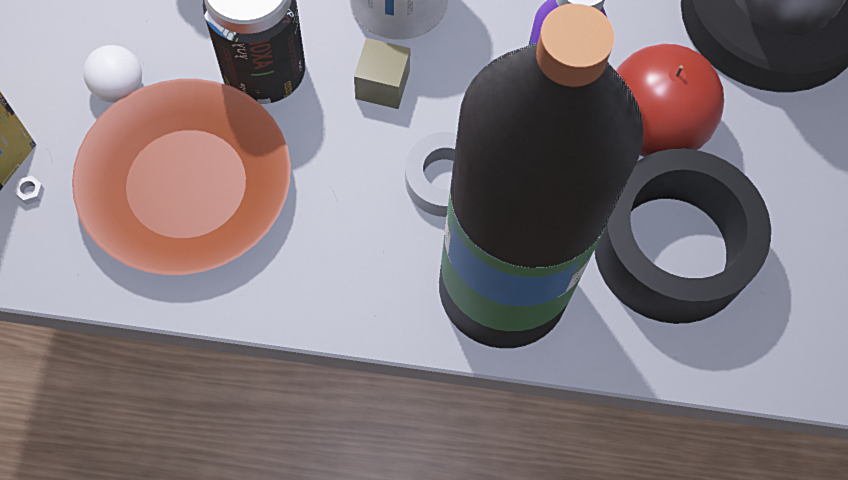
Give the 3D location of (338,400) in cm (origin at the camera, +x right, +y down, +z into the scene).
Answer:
(-10.4, 19.6, 131.9)

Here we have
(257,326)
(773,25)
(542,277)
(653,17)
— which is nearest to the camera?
(542,277)

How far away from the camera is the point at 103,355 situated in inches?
52.43

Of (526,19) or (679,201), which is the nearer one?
(679,201)

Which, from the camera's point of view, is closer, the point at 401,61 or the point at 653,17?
the point at 401,61

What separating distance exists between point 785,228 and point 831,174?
57 millimetres

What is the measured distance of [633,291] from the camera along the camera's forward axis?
700 millimetres

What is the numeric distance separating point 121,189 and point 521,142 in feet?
1.19

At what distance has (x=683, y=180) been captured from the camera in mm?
726

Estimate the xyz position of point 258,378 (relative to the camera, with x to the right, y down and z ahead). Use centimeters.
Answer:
(-20.3, 17.0, 132.6)

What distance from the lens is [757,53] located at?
760mm

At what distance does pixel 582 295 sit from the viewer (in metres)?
0.73

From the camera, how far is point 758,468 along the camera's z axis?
1303 mm

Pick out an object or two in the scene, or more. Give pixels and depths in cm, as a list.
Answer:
- plate [181, 176]: 74.7 cm
- nut [24, 185]: 74.1 cm

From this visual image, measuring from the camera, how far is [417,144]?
0.74 m

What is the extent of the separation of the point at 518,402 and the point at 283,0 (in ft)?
2.49

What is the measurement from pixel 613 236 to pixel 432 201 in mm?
124

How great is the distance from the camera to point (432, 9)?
77.2cm
